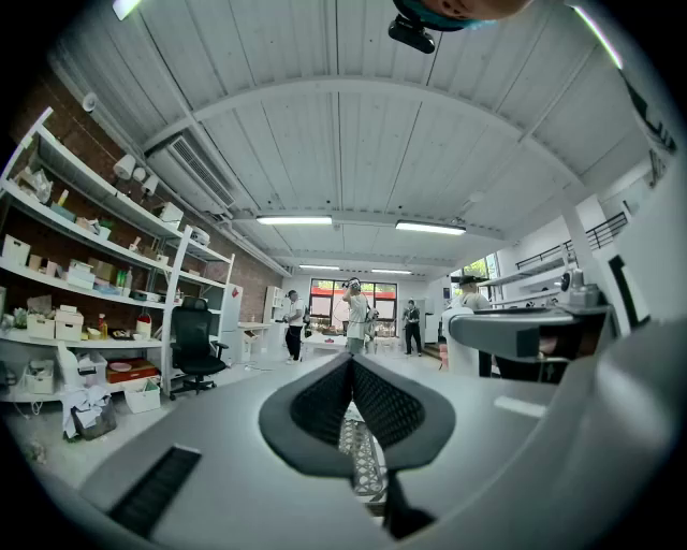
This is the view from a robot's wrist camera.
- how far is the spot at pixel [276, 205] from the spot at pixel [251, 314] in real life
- About 10 ft, straight-line.
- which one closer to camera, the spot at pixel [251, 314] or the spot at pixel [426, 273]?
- Closer: the spot at pixel [251, 314]
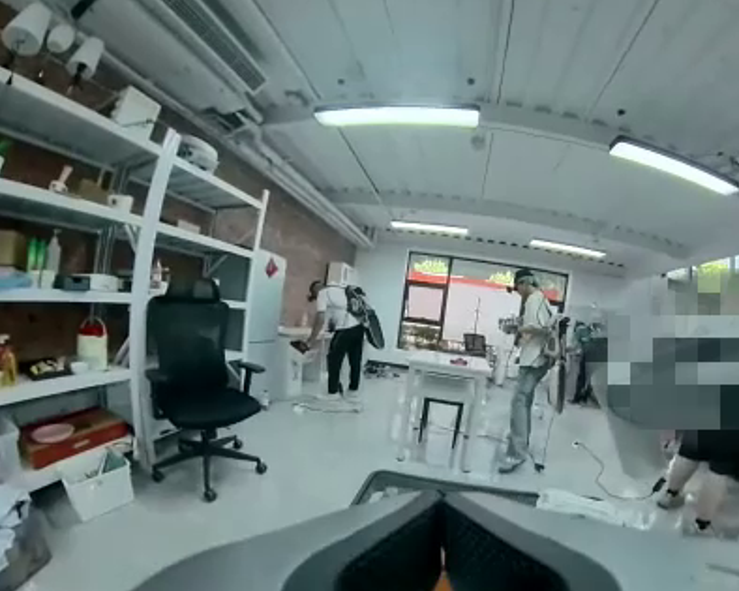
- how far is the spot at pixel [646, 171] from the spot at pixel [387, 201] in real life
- About 10 ft, straight-line.
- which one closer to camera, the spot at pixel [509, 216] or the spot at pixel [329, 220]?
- Closer: the spot at pixel [509, 216]
